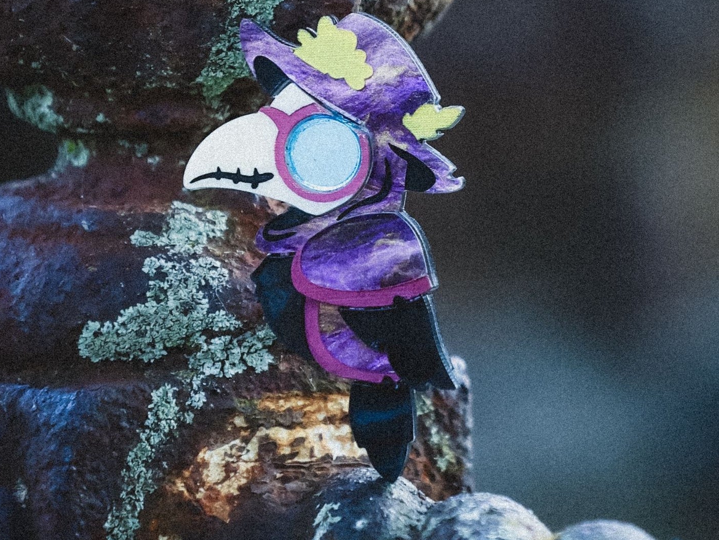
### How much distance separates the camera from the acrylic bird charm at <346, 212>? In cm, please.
26.6 centimeters

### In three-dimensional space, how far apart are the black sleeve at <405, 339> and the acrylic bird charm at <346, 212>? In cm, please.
2.2 centimeters

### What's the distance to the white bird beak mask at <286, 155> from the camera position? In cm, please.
26.5 centimeters

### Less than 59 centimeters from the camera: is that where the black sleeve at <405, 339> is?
yes

